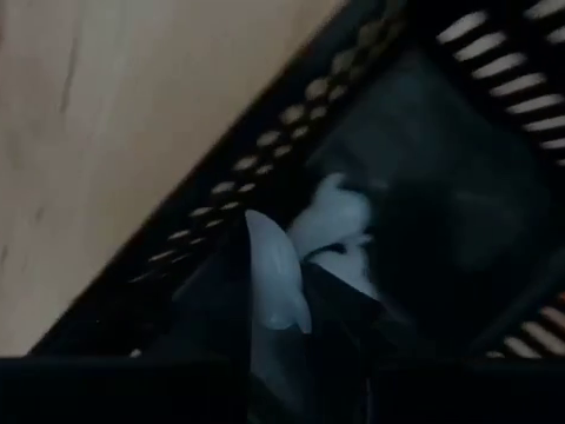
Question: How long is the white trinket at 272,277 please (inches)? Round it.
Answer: 1 in.

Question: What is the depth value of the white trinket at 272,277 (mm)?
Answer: 98 mm.

